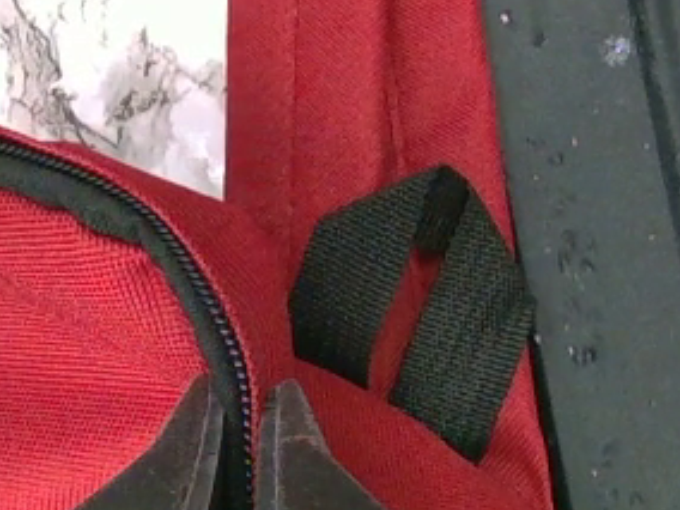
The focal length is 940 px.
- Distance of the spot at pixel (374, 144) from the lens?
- 0.235 metres
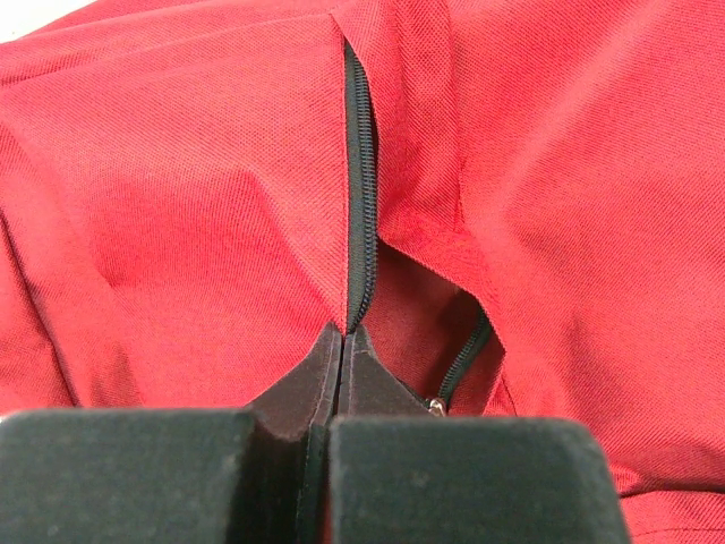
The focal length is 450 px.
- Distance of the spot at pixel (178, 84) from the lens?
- 0.180 metres
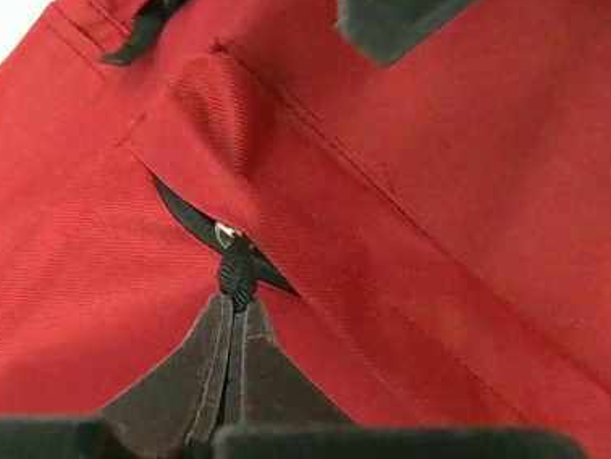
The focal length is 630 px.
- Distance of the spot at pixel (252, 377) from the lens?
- 0.096 metres
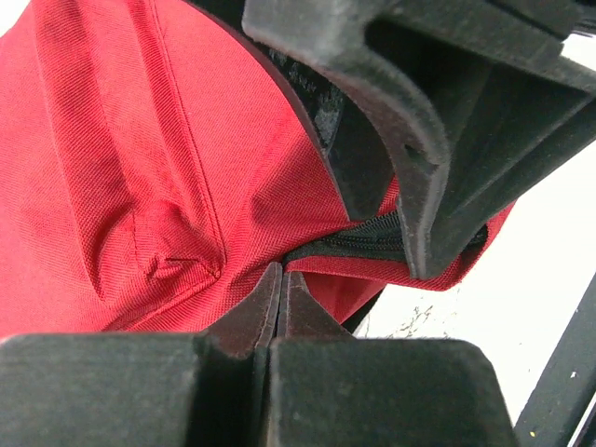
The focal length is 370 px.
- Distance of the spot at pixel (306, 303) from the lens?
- 0.102 metres
